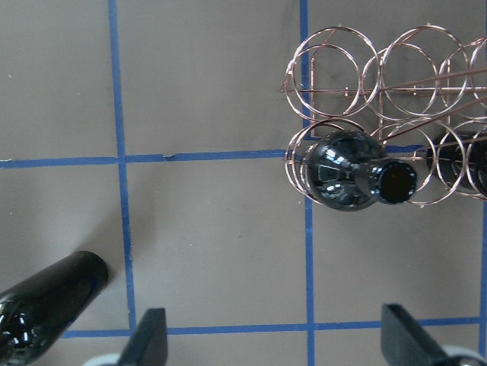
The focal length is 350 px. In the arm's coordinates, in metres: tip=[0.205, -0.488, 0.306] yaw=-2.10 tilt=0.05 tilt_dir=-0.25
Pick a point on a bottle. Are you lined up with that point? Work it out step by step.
Bottle: at (373, 174)
Where the gripper would land: (258, 216)
Gap right in the image ≈ 0.066 m
Gap up in the image ≈ 0.061 m
Image right, in the arm's axes = (cos(yaw), sin(yaw)) = (cos(-2.10), sin(-2.10)) = (-0.505, -0.863)
Image up, in the arm's axes = (-sin(yaw), cos(yaw)) = (0.863, -0.505)
Move = gap right · image right + gap up · image up = 0.066 · (-0.505, -0.863) + 0.061 · (0.863, -0.505) = (0.019, -0.088) m
Target = tip + move = (0.205, -0.488) + (0.019, -0.088) = (0.224, -0.576) m
Length of the move = √(0.019² + (-0.088)²) = 0.090 m
Lined up (within 0.02 m)? 0.090 ≥ 0.02, so no
